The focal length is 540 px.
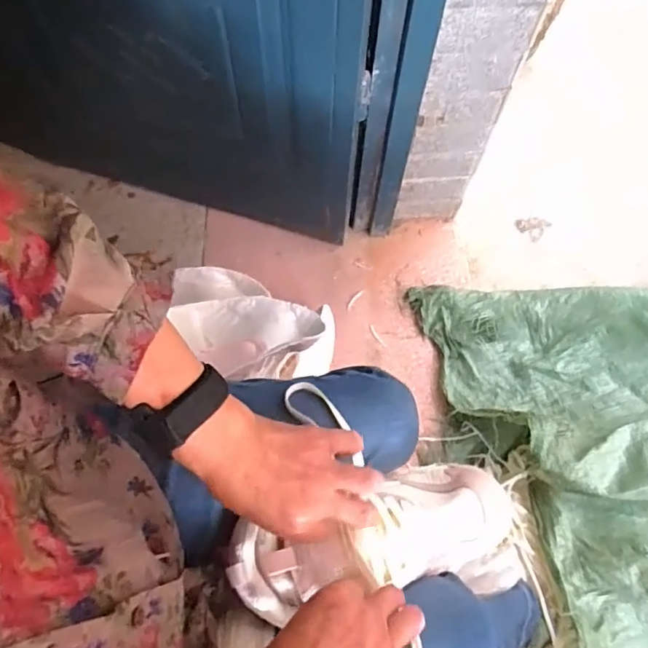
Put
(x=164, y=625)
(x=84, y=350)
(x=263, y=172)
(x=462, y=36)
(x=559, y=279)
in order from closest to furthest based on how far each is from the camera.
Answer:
(x=84, y=350) → (x=164, y=625) → (x=462, y=36) → (x=263, y=172) → (x=559, y=279)

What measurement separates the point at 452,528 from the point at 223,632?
0.662 feet

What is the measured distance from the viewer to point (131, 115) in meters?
0.899

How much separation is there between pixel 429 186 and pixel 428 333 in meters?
0.267

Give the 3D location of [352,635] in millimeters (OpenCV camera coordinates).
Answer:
(17, 190, 331)

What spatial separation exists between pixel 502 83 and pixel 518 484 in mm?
590

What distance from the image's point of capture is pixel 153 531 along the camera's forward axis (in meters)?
0.430

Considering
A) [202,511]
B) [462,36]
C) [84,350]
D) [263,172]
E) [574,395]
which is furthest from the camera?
[263,172]

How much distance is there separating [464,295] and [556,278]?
268 millimetres

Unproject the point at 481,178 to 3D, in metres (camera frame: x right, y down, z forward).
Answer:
(0.330, -0.305, 1.133)

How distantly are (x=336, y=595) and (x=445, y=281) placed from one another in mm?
758

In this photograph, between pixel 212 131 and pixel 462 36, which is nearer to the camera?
pixel 462 36

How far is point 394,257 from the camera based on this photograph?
1045 mm

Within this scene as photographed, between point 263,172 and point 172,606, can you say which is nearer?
point 172,606

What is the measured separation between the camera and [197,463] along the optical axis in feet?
1.154

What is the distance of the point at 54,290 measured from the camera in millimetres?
279

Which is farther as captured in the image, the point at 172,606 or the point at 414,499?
the point at 414,499

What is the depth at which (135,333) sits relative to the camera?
315 millimetres

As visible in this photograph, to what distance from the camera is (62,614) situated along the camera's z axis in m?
0.277

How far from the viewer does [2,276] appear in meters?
0.271

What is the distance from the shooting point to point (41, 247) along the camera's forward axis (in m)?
0.286

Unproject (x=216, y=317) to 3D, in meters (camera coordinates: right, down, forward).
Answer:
(-0.129, -0.008, 0.649)

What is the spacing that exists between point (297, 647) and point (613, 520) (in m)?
0.630
